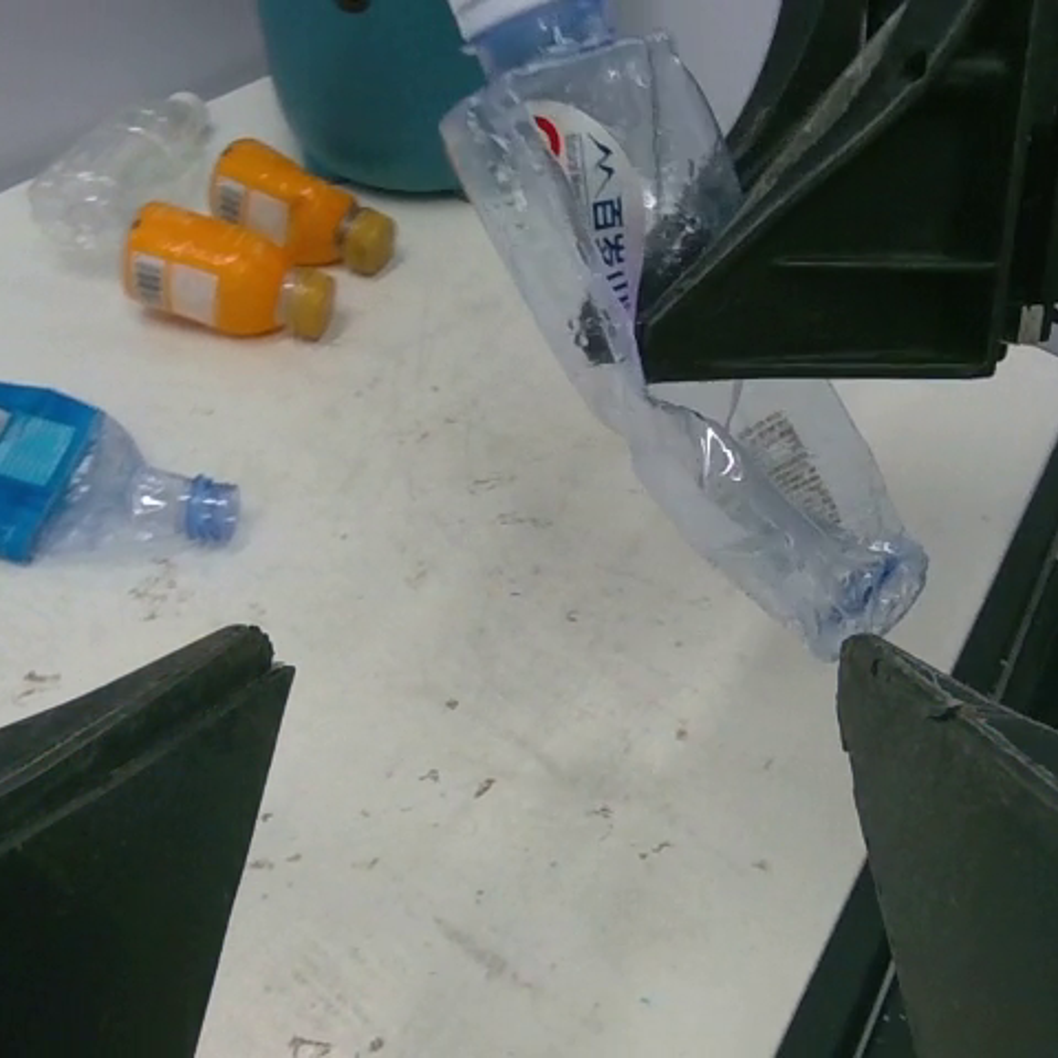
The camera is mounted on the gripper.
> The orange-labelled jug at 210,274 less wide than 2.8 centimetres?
Nope.
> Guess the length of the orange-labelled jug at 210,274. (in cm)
12.1 centimetres.
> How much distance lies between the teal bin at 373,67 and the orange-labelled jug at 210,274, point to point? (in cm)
18.1 centimetres.
